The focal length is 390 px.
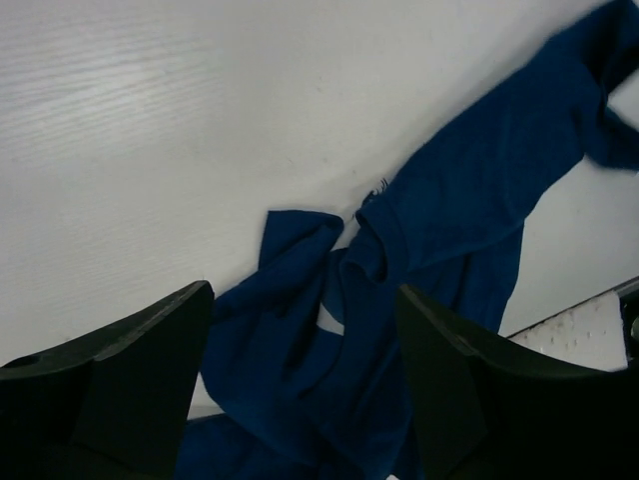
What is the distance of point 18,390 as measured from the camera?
2.13 inches

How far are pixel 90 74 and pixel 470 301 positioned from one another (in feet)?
1.084

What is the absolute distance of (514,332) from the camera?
1.235 feet

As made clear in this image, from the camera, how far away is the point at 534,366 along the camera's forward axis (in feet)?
0.232

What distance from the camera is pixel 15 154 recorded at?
0.804 ft

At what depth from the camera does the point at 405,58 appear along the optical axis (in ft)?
1.002

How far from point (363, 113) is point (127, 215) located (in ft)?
0.623

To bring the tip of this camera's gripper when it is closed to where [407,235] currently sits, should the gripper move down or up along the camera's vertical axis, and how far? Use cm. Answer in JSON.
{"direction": "up", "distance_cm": 2.5}

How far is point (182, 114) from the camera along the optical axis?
0.880 feet

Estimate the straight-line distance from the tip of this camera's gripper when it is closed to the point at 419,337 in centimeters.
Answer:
5.1

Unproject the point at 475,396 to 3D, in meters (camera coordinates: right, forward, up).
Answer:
(0.031, 0.076, -0.029)

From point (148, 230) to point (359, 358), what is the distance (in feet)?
0.598

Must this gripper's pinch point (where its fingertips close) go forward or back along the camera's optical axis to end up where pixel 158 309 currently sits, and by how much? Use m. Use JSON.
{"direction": "back", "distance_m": 0.037}

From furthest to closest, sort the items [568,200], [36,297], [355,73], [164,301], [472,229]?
[568,200], [472,229], [355,73], [36,297], [164,301]

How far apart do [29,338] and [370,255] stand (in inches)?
9.52

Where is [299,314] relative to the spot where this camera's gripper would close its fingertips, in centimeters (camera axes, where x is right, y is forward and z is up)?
(-0.7, 13.3, -3.2)

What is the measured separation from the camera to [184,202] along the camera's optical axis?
0.277 metres

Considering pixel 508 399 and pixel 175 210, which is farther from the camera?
pixel 175 210

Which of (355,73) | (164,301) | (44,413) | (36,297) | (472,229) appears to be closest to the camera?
(44,413)

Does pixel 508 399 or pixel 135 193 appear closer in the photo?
pixel 508 399

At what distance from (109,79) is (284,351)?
0.715ft

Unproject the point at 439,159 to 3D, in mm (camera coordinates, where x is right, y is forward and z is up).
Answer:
(97, 305, 68)

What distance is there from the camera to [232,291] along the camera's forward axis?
0.944ft

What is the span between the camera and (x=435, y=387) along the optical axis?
0.328 feet

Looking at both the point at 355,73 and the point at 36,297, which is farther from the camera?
the point at 355,73

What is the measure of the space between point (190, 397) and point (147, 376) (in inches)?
1.52

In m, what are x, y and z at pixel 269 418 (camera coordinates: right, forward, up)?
(-0.034, 0.281, -0.124)
